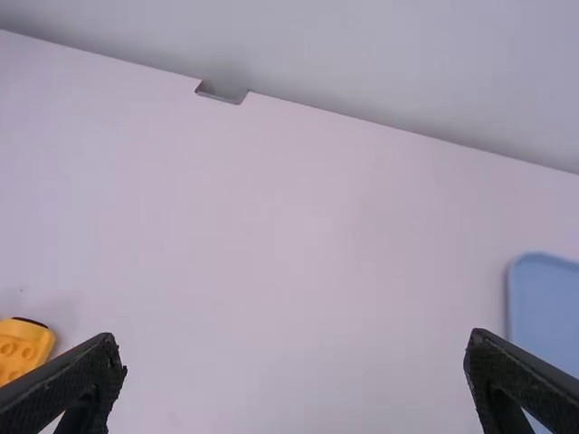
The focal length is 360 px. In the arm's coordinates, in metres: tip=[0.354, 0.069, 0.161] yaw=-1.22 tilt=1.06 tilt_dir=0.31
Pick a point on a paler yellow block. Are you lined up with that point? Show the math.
Paler yellow block: pixel (27, 341)
Where the gripper would land if lowered straight down: (277, 424)
Gap right in the picture ≈ -0.185 m
Gap up in the picture ≈ 0.051 m
Picture right, in the arm's axes = (cos(yaw), sin(yaw)) = (cos(-1.22), sin(-1.22)) = (0.344, -0.939)
Picture up, in the arm's axes = (-sin(yaw), cos(yaw)) = (0.939, 0.344)
Move = gap right · picture right + gap up · picture up = -0.185 · (0.344, -0.939) + 0.051 · (0.939, 0.344) = (-0.016, 0.191) m
New position = tip + move = (0.354, 0.069) + (-0.016, 0.191) = (0.338, 0.260) m
Distance to move = √((-0.016)² + 0.191²) = 0.192 m
Lined up (within 0.02 m)? 0.192 ≥ 0.02, so no
